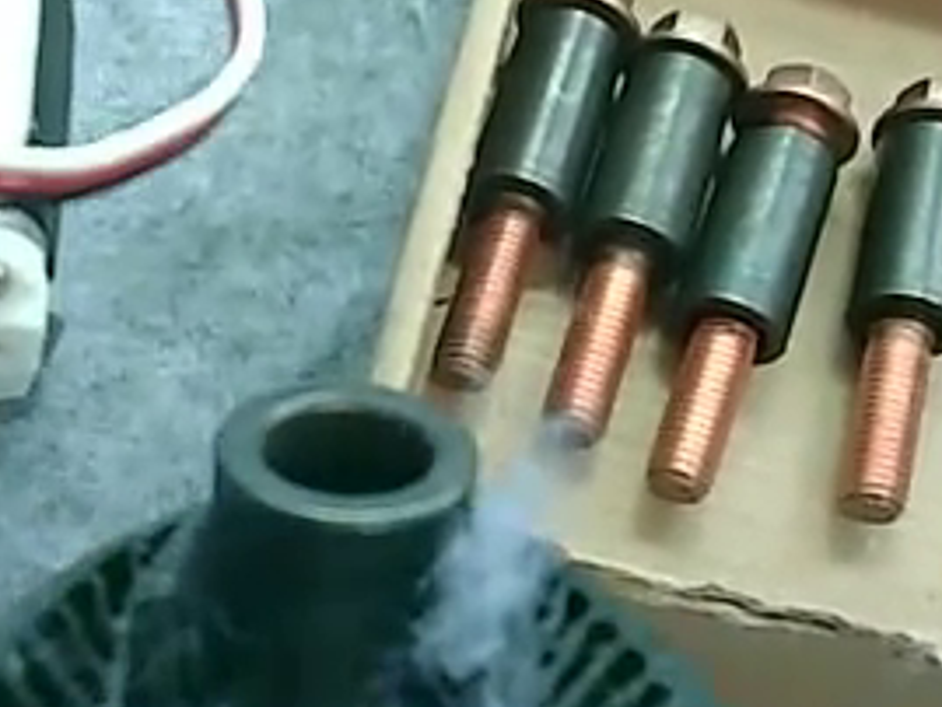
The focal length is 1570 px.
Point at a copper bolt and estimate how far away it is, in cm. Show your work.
Location: (894, 358)
Edge pixels: (869, 523), (903, 320)
Apparent size = sqrt((903 - 869)^2 + (523 - 320)^2) = 206 px
True size ≈ 3.2 cm
Depth = focal length * true size / apparent size = 1570 * 3.2 / 206 = 24.4 cm
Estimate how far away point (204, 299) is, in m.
0.239
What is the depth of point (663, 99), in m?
0.247
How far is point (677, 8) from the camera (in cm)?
27.9
